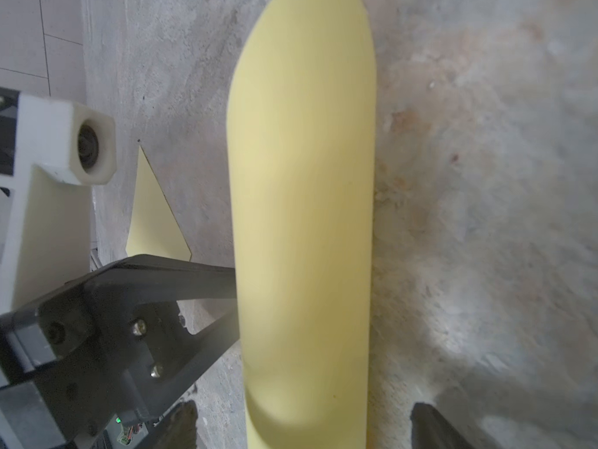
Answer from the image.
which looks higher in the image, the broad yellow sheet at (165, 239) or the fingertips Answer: The broad yellow sheet at (165, 239).
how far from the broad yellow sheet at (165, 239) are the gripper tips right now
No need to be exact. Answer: 9 inches.
